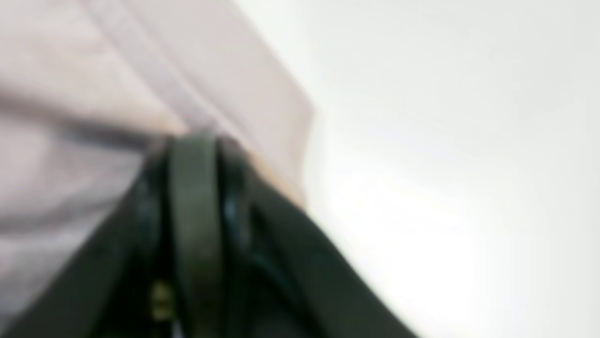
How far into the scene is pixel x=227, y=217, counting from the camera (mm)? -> 93 millimeters
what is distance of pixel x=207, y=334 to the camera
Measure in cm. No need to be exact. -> 9 centimeters
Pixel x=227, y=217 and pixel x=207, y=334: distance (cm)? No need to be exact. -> 2 centimeters
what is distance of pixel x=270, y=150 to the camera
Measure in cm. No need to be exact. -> 13 centimeters
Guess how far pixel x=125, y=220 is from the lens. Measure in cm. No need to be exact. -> 9 centimeters
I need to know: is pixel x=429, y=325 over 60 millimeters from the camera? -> yep
